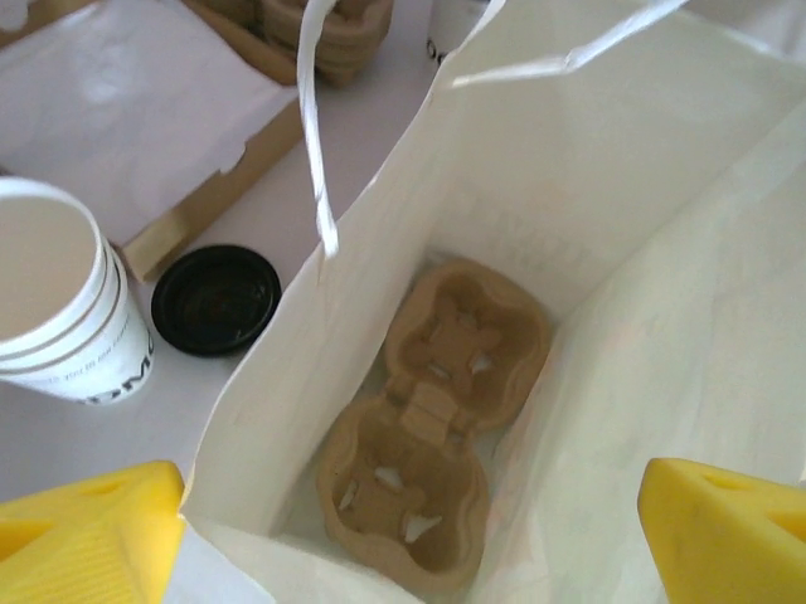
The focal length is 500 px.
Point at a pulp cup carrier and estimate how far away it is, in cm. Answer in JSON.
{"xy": [428, 422], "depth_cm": 32.4}
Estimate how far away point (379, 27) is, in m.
0.434
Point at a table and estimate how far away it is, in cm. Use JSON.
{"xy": [189, 415], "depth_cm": 33.6}
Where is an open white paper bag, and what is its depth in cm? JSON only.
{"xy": [605, 189], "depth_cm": 24.7}
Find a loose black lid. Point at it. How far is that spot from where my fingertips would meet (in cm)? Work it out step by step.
Where the fingertips would meet: at (412, 485), depth ≈ 9.4 cm
Loose black lid: at (217, 298), depth ≈ 36.7 cm
Forward = object depth - fingertip depth = 36.7 - 9.4 = 27.3 cm
Right of the fingertips ≈ -14.0 cm
Down from the fingertips ≈ -3.7 cm
Distance = sqrt(forward^2 + right^2 + down^2) = sqrt(27.3^2 + (-14.0)^2 + (-3.7)^2) = 30.9 cm
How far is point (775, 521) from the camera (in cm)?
6.9
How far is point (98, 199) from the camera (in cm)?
36.0
